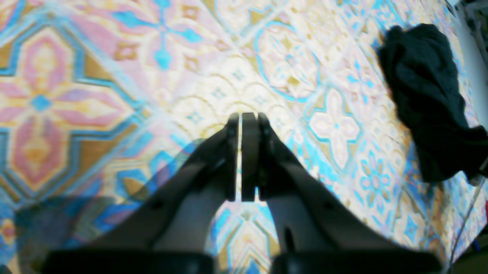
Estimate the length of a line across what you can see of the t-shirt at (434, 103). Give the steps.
Actual size ≈ 23.9 cm
Endpoints: (406, 30), (460, 170)
Apparent size = √((460 − 406)² + (170 − 30)²) = 150 px
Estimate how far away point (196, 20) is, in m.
0.17
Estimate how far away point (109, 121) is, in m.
0.13
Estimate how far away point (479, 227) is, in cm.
40.5
